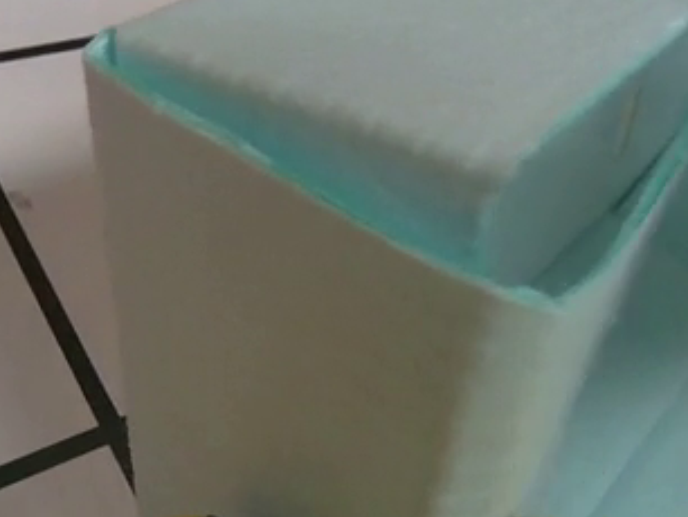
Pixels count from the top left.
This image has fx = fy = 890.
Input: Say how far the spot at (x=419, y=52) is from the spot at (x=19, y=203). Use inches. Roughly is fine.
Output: about 5 in
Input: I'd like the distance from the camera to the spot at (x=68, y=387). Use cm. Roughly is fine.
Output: about 16 cm
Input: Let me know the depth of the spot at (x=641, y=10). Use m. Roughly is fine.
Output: about 0.08 m
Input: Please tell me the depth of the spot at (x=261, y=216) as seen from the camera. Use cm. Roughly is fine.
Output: about 7 cm
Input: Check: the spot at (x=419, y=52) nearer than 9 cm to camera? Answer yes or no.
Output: yes
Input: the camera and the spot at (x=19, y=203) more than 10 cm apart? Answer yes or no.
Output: yes
